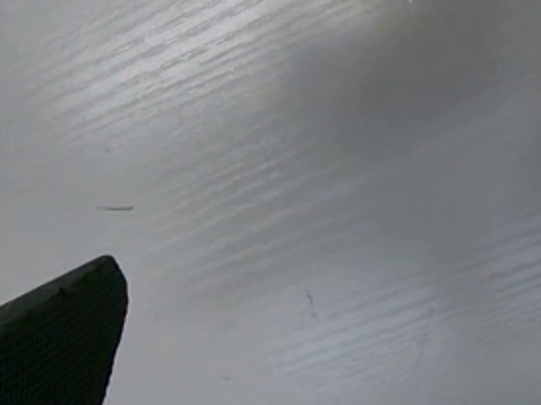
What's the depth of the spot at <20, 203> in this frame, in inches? 10.4 in
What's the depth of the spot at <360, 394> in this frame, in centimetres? 26.6 cm
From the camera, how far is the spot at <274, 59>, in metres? 0.236 m
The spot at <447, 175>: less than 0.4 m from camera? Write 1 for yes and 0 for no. 1
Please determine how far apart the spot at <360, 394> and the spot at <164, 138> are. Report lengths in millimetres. 109 mm
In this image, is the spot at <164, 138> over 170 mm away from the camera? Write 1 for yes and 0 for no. 1
